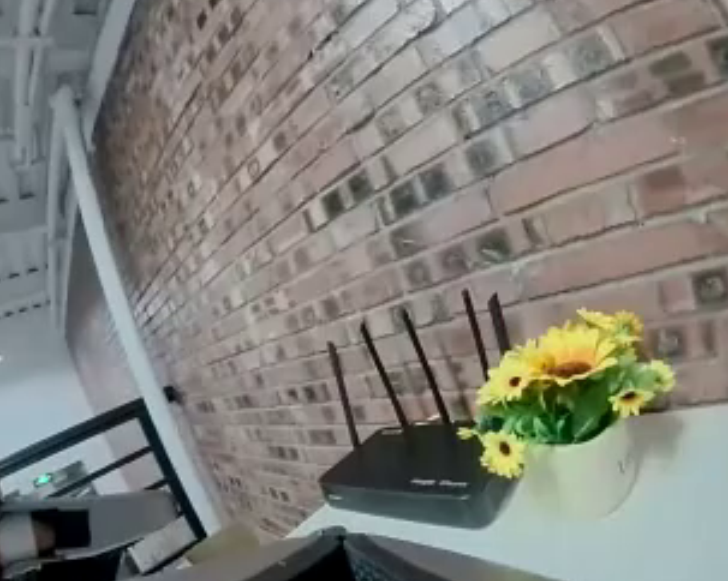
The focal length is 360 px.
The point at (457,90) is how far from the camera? Measured from the camera, the point at (457,90) is 499 mm away.
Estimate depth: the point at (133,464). The photo places the point at (133,464) at a depth of 1401 mm.
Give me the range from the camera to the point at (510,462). The point at (510,462) has a depth from the camera of 259 mm.
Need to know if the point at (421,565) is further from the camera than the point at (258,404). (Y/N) N.
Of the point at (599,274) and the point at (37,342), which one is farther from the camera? Of the point at (37,342) and the point at (599,274), the one with the larger depth is the point at (37,342).
